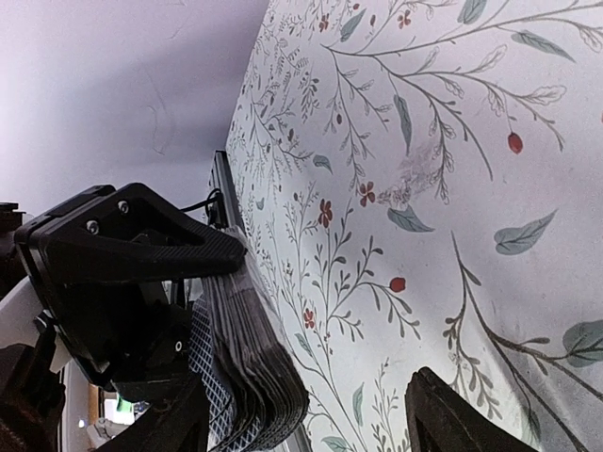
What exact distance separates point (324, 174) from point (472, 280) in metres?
0.134

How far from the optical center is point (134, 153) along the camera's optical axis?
556mm

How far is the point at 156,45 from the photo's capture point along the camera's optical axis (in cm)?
43.8

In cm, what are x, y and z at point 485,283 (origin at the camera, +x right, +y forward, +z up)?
(6.8, 10.5, -2.2)

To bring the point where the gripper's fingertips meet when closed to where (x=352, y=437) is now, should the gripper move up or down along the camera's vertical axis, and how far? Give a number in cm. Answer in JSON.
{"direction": "down", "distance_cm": 7.8}

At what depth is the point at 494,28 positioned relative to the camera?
9.9cm

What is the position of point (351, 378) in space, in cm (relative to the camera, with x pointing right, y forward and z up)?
(2.9, 17.3, -9.1)

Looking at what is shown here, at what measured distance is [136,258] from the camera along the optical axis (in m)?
0.105

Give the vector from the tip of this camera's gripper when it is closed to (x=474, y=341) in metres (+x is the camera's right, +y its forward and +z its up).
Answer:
(0.064, 0.012, 0.007)

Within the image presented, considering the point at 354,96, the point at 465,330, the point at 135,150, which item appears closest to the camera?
the point at 465,330

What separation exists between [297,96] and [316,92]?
0.127 ft

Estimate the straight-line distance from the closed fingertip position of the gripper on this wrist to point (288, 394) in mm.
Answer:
9

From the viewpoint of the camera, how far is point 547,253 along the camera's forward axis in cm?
8.3

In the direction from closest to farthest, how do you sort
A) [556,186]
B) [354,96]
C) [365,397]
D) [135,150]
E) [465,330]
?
[556,186]
[465,330]
[365,397]
[354,96]
[135,150]

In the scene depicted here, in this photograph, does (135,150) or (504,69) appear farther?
(135,150)

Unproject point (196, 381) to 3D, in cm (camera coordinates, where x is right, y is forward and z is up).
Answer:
(-3.2, 8.5, -4.7)

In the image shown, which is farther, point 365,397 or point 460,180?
point 365,397

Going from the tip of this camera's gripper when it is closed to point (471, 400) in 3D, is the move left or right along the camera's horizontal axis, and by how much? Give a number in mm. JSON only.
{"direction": "right", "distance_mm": 65}

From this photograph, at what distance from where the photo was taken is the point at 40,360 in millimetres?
100

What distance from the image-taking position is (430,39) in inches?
5.22

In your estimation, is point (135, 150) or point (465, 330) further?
point (135, 150)

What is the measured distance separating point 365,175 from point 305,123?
0.319 ft

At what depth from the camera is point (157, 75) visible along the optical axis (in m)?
0.473

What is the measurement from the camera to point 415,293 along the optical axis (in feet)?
0.453

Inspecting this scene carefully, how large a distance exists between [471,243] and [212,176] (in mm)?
570

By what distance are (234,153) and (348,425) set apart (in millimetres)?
394

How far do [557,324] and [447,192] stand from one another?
0.070 metres
